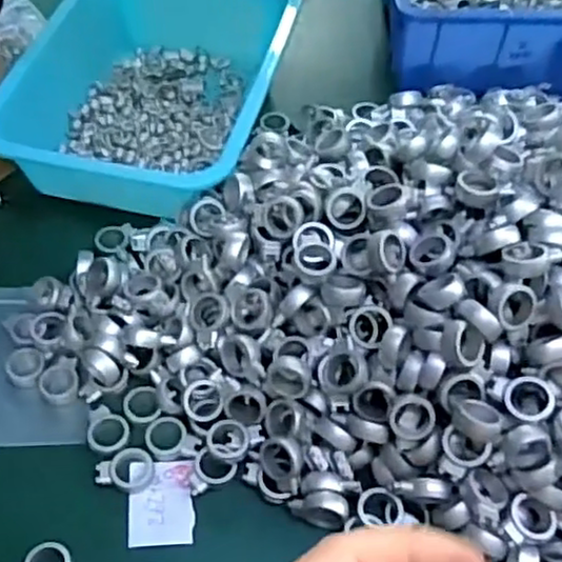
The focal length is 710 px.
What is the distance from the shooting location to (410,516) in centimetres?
39.8

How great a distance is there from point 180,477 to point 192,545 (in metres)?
0.042

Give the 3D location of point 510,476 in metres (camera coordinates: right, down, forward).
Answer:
(0.125, 0.107, 0.392)

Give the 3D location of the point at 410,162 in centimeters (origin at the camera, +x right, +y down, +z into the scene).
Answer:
(8.2, -7.4, 46.3)

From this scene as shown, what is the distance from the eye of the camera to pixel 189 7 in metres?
0.663

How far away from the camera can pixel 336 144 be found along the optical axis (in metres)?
0.505

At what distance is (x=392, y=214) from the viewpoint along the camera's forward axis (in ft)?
1.455

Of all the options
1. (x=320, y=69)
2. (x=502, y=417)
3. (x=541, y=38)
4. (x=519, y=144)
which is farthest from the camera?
(x=320, y=69)

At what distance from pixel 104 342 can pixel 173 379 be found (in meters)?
0.050

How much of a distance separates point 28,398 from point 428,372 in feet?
0.828

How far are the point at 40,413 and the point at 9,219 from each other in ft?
0.607

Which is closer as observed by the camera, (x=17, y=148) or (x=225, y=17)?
(x=17, y=148)

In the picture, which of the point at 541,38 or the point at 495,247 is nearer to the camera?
the point at 495,247

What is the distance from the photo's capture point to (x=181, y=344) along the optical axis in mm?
447

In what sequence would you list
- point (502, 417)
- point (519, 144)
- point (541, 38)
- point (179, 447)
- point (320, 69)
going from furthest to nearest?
point (320, 69) → point (541, 38) → point (519, 144) → point (179, 447) → point (502, 417)

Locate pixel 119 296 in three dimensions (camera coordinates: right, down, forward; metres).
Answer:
(-0.106, 0.010, 0.461)

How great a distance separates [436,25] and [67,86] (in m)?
0.310

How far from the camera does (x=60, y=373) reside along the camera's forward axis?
0.460 meters

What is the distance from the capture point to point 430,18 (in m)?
0.600

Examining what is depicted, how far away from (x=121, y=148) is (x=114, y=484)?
28.3cm

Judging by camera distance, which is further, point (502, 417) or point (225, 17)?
point (225, 17)

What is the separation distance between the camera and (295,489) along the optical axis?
16.02 inches

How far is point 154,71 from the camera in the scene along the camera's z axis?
652 mm
